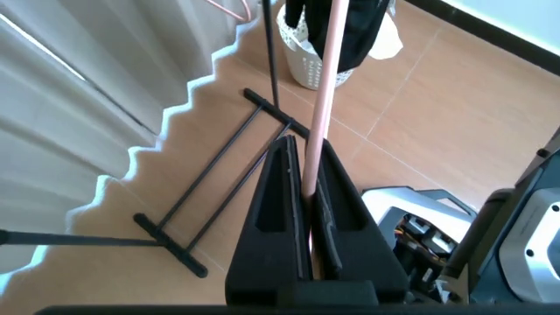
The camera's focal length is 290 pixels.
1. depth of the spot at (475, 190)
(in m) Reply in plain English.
The depth of the spot at (475, 190) is 1.247 m.
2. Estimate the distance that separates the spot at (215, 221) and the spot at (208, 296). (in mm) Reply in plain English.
A straight line from the spot at (215, 221) to the spot at (208, 296) would be 301 mm long.
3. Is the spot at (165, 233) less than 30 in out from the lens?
no
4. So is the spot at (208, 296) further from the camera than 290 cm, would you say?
no
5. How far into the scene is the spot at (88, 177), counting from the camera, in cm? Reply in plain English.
The camera sees the spot at (88, 177) at a depth of 119.6 cm.
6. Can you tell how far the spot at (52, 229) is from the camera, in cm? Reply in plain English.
From where the picture was taken, the spot at (52, 229) is about 117.7 cm away.
